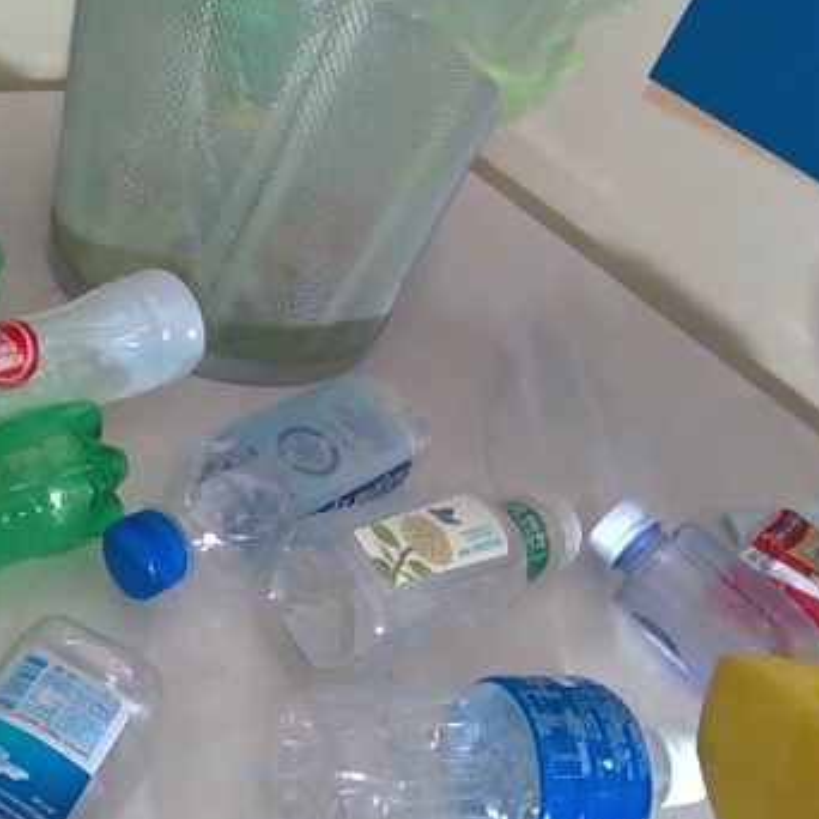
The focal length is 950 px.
1. To blur out the part of the bin seen at <255, 144> for privacy, which half of the image should I blur, left or right?
left
2. If the red-and-yellow label seen at <793, 587> gets towed away from the middle of the image, which side goes first, right or left?
right
3. Seen from the camera, does reaching the light-blue-labelled bottle seen at <1, 779> from its right put the hand between the red-and-yellow label seen at <793, 587> and the light-blue-labelled bottle seen at <1, 779>?
yes
4. If I nudge the light-blue-labelled bottle seen at <1, 779> horizontally to increase its separation from the gripper, does it move left or right?
left
5. If a function returns true when its first argument is farther from the camera, does `check(the light-blue-labelled bottle seen at <1, 779>, the red-and-yellow label seen at <793, 587>)` return true?
no
